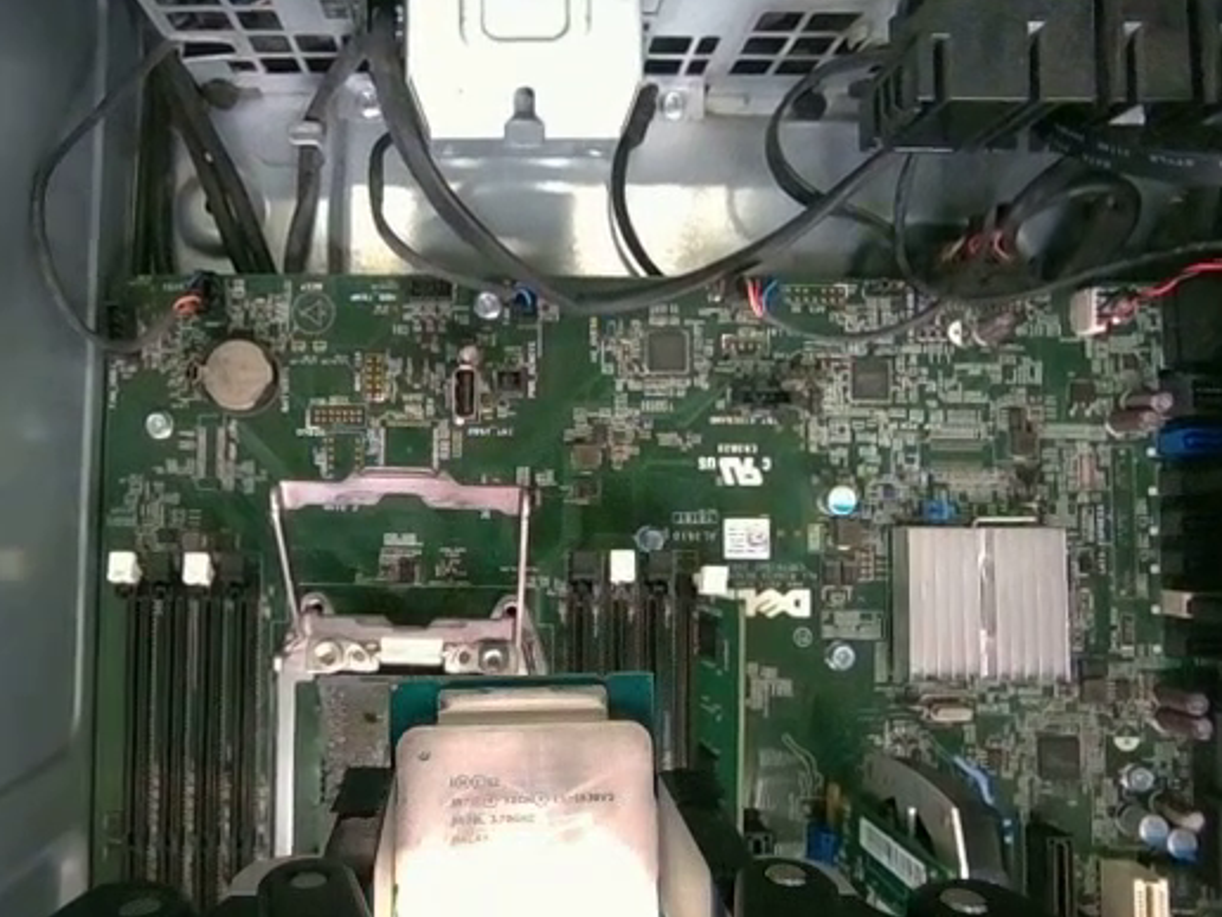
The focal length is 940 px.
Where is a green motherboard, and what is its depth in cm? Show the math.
Location: (728, 470)
Edge pixels: (113, 583), (1152, 602)
Size in the image = √((1152 - 113)² + (602 - 583)²) = 1039 px
Physical size ≈ 28.9 cm
Distance = focal length · physical size / size in the image = 940 · 28.9 / 1039 = 26.1 cm
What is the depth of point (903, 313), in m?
0.269
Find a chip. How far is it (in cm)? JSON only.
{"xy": [664, 356], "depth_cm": 26.9}
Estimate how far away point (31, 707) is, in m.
0.235
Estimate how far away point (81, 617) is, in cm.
26.2
